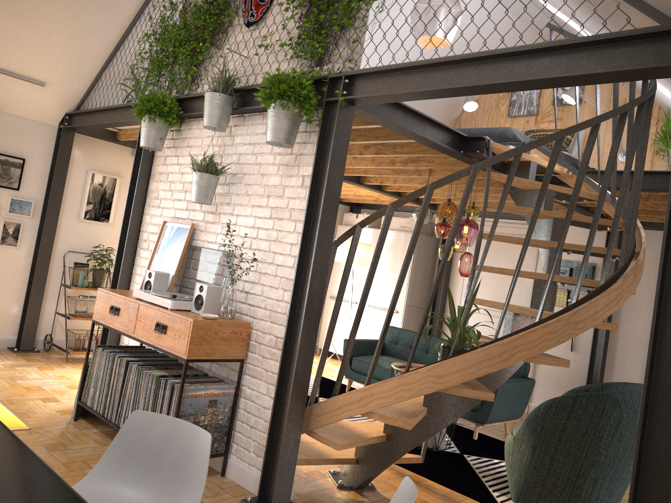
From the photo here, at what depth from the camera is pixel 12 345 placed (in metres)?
6.25

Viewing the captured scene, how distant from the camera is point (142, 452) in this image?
187 centimetres

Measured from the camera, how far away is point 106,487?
1822mm

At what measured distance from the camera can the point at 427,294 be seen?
27.9 feet

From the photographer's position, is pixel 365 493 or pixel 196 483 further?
pixel 365 493

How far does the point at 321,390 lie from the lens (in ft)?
22.0

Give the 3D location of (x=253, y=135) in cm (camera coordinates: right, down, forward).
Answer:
(-57, -80, 408)

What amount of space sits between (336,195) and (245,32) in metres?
1.67

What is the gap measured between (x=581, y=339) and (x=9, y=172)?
6538mm

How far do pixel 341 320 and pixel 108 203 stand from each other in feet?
12.3

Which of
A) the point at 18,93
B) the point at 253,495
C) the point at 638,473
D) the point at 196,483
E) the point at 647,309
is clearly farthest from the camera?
the point at 647,309

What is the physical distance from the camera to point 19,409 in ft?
14.4

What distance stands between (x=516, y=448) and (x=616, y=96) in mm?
2708

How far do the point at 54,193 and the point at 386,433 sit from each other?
4.43 metres

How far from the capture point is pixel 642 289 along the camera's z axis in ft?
21.9

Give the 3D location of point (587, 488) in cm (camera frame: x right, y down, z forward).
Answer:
(155, 146, 373)

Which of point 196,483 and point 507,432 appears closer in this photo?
point 196,483

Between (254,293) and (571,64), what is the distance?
7.51 feet

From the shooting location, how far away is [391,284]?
8357mm

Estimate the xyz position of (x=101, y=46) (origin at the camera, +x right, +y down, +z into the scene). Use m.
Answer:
(-2.25, -1.97, 5.67)

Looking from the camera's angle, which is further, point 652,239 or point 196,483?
point 652,239

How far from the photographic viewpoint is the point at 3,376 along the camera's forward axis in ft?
17.0

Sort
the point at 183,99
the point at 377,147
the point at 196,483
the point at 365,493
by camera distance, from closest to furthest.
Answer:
the point at 196,483, the point at 365,493, the point at 183,99, the point at 377,147
